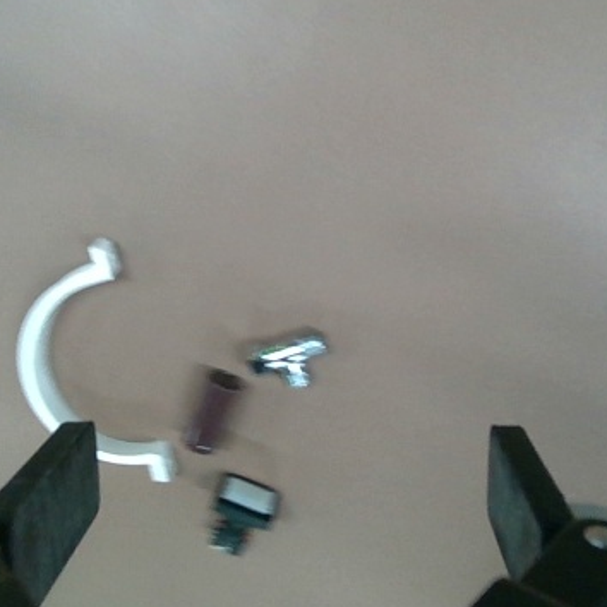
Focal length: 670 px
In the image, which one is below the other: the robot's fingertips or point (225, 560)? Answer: point (225, 560)
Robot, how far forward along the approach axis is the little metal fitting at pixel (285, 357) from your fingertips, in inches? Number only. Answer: 13.6
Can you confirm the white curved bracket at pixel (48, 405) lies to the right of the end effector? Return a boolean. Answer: false
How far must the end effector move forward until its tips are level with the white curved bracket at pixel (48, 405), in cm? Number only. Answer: 35.9
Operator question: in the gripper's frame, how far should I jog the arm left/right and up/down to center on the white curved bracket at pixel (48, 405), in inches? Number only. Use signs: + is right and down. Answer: [-8.7, 5.0]
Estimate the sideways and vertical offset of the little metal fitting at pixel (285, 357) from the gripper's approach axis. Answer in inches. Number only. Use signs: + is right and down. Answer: [-1.1, 3.2]
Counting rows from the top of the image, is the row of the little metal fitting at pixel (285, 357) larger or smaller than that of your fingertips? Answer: smaller
